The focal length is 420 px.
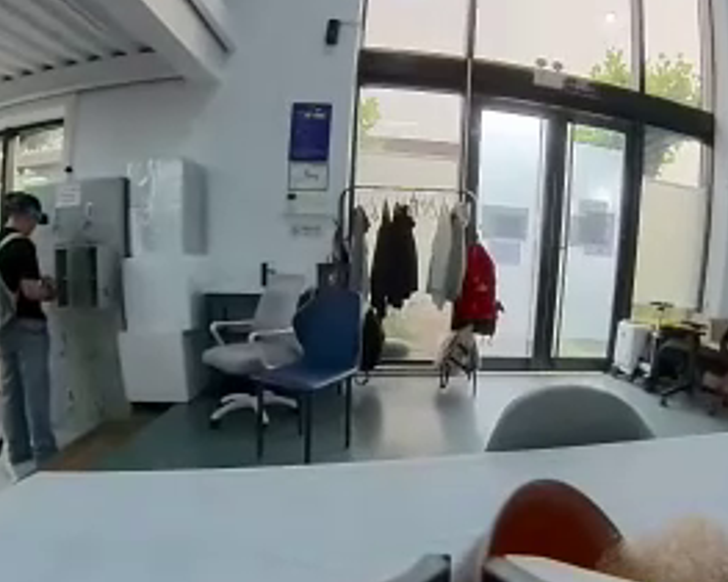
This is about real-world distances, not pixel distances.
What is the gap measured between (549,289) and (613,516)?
3.468 meters

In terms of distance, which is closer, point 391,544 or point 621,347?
point 391,544

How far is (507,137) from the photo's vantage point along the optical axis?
11.307 feet

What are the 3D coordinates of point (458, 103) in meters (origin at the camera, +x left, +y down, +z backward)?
(-0.742, -1.607, -3.403)

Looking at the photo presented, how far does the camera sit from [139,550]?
0.333 metres

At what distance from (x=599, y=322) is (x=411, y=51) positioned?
297.6cm

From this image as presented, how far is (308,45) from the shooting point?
10.497ft

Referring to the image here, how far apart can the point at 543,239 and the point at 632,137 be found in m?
1.395

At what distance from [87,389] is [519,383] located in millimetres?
3353

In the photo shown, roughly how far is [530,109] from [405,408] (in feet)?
9.129

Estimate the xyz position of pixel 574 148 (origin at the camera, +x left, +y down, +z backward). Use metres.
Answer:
(-1.848, -1.361, -3.444)

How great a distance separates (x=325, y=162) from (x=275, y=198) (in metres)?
0.459

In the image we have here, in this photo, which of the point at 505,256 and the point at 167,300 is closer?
the point at 167,300

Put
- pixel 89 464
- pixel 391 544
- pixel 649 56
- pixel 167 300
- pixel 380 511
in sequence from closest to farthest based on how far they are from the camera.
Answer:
1. pixel 391 544
2. pixel 380 511
3. pixel 89 464
4. pixel 167 300
5. pixel 649 56

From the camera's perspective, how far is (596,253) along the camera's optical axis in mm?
3482

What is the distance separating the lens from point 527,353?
3.542 m

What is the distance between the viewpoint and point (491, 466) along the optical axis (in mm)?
464

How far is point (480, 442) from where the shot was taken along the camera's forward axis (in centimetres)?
216.2

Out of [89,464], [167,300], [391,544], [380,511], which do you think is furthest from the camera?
[167,300]

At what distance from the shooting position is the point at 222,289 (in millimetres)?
3269

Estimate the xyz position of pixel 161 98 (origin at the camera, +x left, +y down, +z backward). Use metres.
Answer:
(1.644, -1.540, -3.244)

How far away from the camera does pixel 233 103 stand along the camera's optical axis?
3.230 metres

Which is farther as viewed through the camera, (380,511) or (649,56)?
(649,56)
